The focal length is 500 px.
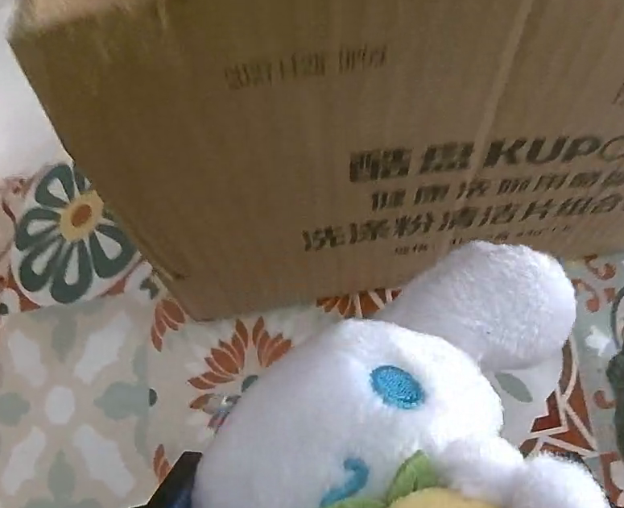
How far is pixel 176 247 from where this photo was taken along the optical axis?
15.0cm

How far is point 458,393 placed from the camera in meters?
0.093

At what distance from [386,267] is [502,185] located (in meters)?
0.058

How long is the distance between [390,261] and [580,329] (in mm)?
94

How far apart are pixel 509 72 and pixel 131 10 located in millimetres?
80

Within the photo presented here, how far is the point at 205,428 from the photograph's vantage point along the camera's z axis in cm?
18.8

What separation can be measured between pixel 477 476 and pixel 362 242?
0.098m

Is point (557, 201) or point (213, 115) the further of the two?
point (557, 201)

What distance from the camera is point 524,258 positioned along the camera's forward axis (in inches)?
4.69

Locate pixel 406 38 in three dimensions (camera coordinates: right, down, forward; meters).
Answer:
(0.017, -0.044, 0.092)

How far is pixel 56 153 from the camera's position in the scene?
272 mm

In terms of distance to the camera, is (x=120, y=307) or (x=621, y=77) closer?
(x=621, y=77)

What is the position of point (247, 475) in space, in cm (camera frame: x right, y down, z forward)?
(-1.3, 4.1, 8.6)

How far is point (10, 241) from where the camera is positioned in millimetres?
246

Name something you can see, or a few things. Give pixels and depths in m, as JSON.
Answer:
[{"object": "white plush rabbit", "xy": [385, 426], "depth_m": 0.085}, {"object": "open cardboard box", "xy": [425, 103], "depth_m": 0.110}]

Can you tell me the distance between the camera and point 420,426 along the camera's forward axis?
85mm

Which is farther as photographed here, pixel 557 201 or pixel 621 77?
pixel 557 201

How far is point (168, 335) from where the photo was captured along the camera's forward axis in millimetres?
209
